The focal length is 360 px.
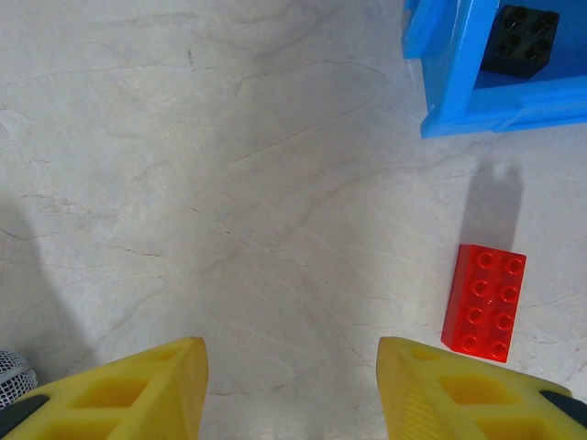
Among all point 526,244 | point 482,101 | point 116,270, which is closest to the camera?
point 482,101

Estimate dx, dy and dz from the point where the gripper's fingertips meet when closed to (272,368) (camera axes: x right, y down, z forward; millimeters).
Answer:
(-11, 61, 141)

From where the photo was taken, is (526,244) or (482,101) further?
(526,244)

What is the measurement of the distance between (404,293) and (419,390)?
0.171m

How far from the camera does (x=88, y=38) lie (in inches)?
10.20

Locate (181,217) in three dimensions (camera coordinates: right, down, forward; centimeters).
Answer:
(-7.3, -0.2, 24.5)

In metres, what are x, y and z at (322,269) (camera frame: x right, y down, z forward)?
(0.022, 0.032, 0.235)

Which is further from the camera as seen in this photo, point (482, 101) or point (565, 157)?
point (565, 157)

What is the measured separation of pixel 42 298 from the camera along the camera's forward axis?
25.1 centimetres

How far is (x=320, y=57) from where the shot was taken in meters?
0.242

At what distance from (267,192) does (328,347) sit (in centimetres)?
10.9

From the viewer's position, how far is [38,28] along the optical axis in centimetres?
26.3

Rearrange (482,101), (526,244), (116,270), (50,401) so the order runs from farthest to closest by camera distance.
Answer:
(116,270) > (526,244) > (482,101) > (50,401)

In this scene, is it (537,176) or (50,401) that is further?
(537,176)

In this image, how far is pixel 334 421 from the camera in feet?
0.749

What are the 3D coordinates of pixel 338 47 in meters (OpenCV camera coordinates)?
(0.034, -0.117, 0.242)

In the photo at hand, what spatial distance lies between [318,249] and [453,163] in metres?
0.103

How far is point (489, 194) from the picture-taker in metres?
0.227

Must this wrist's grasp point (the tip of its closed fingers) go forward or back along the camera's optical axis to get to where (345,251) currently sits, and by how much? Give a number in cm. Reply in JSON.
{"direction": "forward", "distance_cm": 14.1}

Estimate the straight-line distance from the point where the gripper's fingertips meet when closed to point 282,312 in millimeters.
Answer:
145

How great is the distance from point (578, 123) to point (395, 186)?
12.0 centimetres

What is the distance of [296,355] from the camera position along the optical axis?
9.18 inches

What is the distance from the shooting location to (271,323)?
23.6 centimetres

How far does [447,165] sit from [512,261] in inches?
2.75

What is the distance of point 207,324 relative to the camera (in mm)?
239

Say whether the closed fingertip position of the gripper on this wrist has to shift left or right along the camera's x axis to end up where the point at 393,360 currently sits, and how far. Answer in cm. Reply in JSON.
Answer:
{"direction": "right", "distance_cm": 2.3}

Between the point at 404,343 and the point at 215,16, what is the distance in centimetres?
25.3
